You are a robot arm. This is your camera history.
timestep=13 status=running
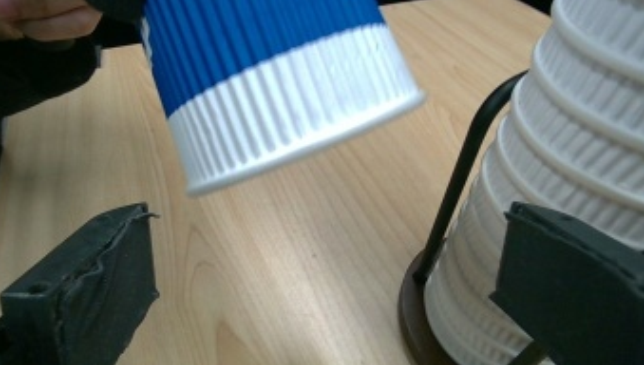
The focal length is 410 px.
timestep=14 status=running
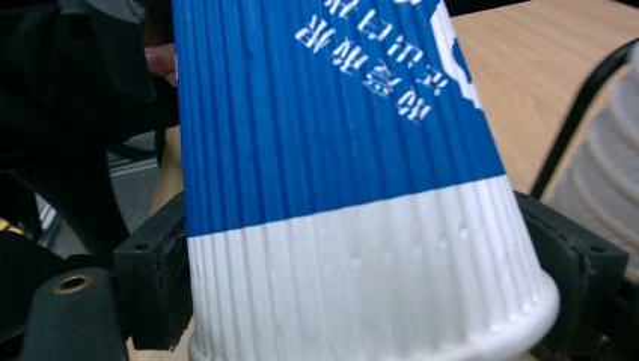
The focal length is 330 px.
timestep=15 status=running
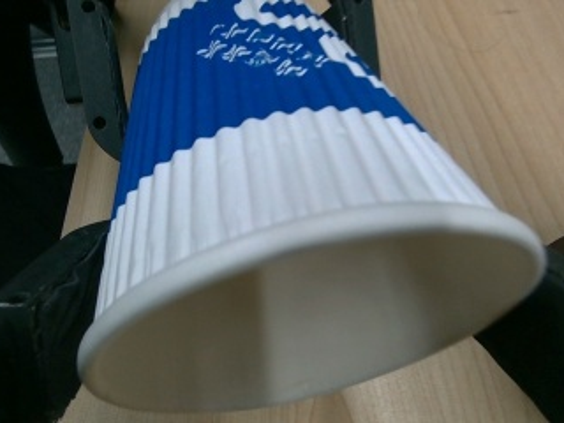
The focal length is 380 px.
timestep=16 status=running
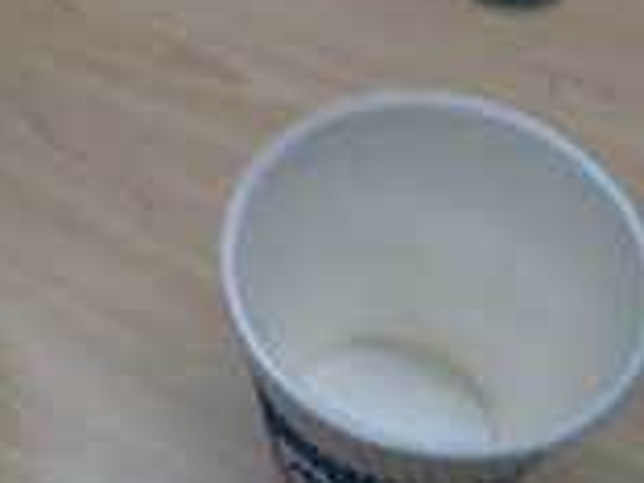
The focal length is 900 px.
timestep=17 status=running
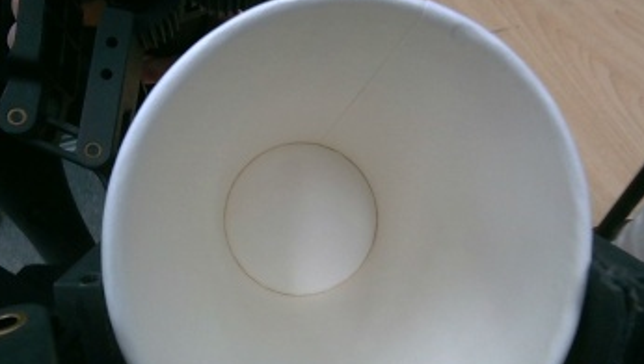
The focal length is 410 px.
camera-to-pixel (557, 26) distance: 35.0 cm
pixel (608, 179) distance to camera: 24.4 cm
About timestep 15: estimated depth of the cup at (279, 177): 4.8 cm
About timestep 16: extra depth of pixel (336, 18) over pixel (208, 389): 8.8 cm
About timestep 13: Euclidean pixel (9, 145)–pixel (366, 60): 33.6 cm
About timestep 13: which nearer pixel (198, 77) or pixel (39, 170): Pixel (198, 77)
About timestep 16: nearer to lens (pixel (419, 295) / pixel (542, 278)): Pixel (542, 278)
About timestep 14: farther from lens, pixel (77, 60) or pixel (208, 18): Pixel (77, 60)
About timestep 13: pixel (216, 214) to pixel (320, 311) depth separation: 4.7 cm
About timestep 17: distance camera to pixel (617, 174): 24.6 cm
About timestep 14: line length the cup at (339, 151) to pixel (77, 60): 28.5 cm
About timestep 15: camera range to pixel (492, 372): 16.9 cm
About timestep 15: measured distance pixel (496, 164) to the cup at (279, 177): 21.3 cm
